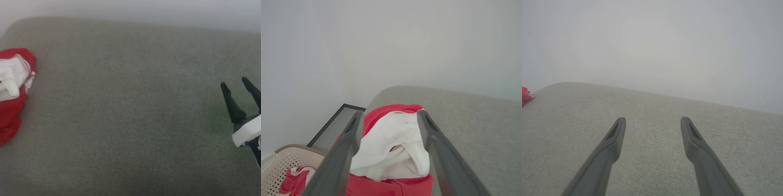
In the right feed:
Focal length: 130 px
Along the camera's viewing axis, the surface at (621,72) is 58.9 centimetres out.
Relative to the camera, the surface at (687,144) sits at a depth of 8.5 centimetres.
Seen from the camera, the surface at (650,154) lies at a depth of 21.3 centimetres.
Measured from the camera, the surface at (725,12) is 34.7 centimetres away.
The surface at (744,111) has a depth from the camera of 30.7 centimetres.
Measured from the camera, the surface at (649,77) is 55.0 centimetres away.
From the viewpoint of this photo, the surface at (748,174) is 17.9 centimetres away.
